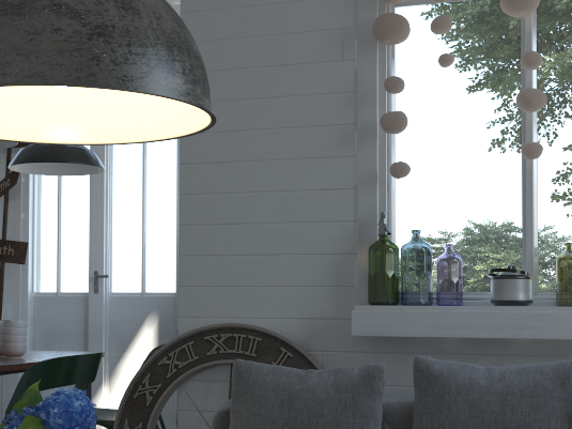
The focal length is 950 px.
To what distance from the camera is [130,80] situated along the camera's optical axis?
1.62 meters

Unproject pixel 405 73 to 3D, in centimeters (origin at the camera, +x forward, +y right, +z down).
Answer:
(444, 54, -64)

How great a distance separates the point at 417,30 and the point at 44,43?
3.09 m

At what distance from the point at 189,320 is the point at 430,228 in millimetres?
1201

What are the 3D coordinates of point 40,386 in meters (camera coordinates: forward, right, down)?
(4.07, -1.08, 0.76)

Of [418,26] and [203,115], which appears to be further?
[418,26]

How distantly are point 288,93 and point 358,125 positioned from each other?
37cm

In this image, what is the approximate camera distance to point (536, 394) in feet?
11.9

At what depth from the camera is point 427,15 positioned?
444cm

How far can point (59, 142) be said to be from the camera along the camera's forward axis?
2.13m

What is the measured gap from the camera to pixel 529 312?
3986mm

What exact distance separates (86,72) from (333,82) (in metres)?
2.94

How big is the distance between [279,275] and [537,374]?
127cm

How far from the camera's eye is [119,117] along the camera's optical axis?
213cm

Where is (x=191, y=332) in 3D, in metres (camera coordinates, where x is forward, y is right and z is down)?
(4.42, -0.44, 0.55)

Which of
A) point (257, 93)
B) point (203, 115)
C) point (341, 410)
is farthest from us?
point (257, 93)

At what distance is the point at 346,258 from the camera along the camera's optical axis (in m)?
4.35

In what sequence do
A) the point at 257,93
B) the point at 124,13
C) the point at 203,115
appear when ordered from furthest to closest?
the point at 257,93
the point at 203,115
the point at 124,13

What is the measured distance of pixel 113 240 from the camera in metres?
7.24

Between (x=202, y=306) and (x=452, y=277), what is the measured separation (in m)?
9.56

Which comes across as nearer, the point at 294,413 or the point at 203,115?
the point at 203,115

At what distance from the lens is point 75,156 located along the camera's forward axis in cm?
613

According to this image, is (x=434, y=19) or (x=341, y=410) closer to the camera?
(x=341, y=410)
